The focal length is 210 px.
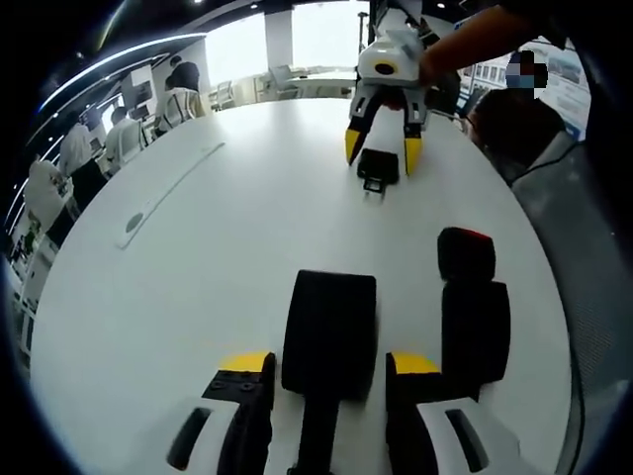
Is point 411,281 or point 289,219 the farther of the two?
point 289,219

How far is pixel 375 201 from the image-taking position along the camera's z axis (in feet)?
0.717

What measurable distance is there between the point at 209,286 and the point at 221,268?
0.065 ft

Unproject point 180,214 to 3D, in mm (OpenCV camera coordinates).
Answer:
(-190, -50, 224)

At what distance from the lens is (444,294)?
0.446ft

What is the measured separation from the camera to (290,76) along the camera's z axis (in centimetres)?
173.9

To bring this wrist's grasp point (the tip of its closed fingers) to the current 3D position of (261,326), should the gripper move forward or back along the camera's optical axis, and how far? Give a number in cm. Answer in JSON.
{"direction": "forward", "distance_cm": 2.4}

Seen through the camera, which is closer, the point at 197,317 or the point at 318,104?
the point at 197,317

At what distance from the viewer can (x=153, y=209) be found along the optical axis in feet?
0.792

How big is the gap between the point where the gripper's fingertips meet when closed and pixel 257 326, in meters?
0.058

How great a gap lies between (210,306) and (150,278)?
9.4 centimetres

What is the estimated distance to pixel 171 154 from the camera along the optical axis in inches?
15.21

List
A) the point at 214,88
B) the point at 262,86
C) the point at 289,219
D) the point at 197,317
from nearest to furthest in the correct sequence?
the point at 197,317, the point at 289,219, the point at 214,88, the point at 262,86

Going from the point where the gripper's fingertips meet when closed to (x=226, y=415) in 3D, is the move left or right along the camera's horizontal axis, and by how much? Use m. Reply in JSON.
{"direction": "left", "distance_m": 0.036}

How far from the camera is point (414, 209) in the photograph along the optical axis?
0.210 metres

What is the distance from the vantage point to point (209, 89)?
2.322 meters

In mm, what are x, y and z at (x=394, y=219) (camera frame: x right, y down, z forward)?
(69, -33, 201)

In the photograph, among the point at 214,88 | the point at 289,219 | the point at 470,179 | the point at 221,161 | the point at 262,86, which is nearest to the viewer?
the point at 289,219

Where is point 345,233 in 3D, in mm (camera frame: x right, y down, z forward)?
(18, -17, 191)

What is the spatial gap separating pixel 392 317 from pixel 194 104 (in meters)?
3.678

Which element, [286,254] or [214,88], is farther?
[214,88]

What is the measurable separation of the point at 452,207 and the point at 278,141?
0.307 m

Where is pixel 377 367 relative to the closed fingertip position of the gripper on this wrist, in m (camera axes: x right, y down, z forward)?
(0.030, 0.017, 0.004)

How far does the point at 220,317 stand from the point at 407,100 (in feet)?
1.039

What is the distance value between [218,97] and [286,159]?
12.720ft

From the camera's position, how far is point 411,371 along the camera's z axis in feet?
0.263

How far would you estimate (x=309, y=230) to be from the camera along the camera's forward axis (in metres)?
0.195
